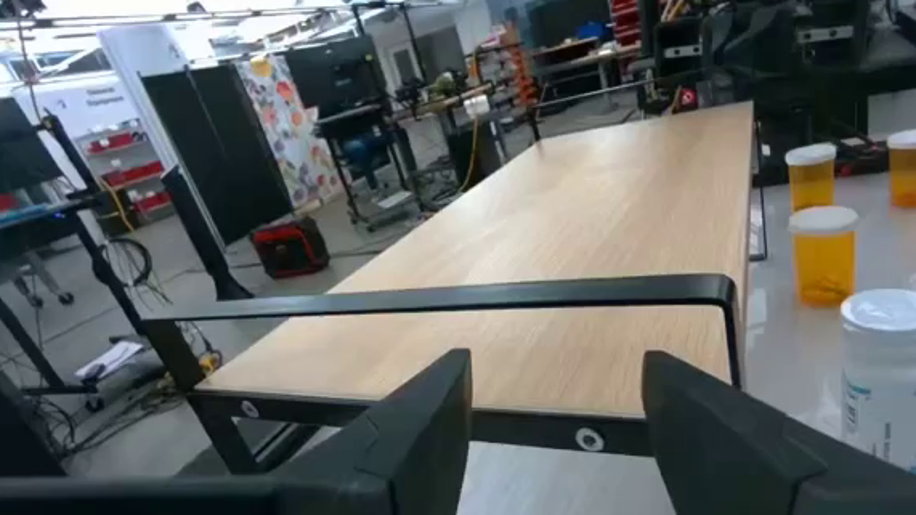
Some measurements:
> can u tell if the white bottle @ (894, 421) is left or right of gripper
Right
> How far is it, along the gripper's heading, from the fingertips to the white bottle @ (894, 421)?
11.8 centimeters
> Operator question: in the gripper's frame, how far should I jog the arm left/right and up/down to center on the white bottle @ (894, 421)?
17.7 centimeters to the right, then 9.5 centimeters down
